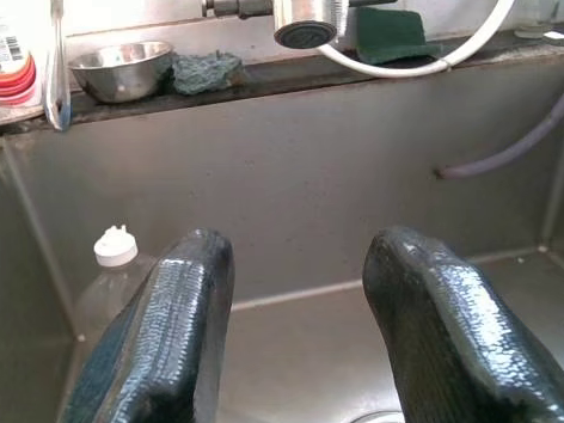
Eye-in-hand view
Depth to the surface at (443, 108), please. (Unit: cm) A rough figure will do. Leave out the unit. 44
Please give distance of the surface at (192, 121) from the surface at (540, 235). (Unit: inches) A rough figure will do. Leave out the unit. 16
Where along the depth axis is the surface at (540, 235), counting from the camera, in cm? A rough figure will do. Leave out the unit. 53
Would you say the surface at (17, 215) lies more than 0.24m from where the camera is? Yes.
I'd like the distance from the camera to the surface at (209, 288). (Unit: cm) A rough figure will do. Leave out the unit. 7
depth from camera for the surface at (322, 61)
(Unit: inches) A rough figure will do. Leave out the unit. 17
